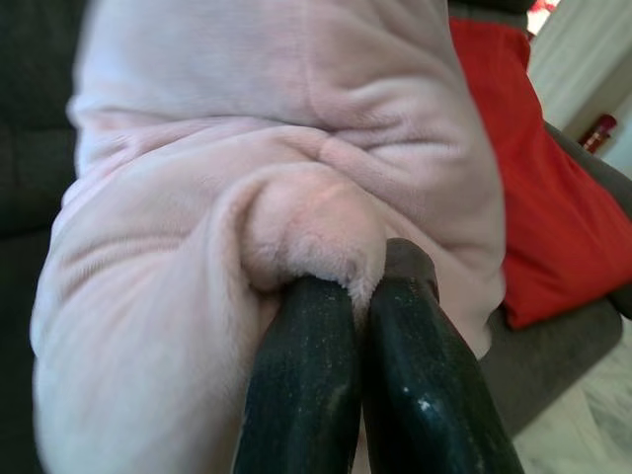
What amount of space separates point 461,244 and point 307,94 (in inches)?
2.70

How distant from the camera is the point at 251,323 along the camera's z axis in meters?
0.071

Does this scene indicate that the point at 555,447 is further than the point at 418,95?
Yes

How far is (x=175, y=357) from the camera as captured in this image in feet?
0.235

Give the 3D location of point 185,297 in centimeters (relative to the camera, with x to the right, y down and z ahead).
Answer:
(-2.5, 1.2, 7.6)

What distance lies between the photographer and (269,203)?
7.3 centimetres

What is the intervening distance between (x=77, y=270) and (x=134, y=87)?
0.066 m

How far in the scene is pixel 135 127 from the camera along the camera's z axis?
0.449 feet

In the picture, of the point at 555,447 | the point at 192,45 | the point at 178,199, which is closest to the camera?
the point at 178,199

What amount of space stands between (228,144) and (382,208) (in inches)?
1.78

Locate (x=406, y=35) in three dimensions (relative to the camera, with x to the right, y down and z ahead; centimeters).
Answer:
(2.7, -6.0, 12.0)

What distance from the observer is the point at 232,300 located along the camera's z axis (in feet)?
0.231

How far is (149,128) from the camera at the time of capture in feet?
0.436

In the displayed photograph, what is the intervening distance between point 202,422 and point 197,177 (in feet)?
0.181

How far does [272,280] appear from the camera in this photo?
0.072 m

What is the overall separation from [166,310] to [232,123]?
0.064 metres

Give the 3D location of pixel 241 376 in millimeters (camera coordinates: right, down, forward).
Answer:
(-13, 25, 68)

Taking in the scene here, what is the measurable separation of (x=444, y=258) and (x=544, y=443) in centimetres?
104.1

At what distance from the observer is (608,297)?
2.645 ft

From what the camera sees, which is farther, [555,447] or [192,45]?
[555,447]

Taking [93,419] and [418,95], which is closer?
[93,419]

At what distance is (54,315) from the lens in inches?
4.12

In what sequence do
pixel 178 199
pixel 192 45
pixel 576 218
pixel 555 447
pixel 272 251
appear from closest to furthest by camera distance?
pixel 272 251
pixel 178 199
pixel 192 45
pixel 576 218
pixel 555 447
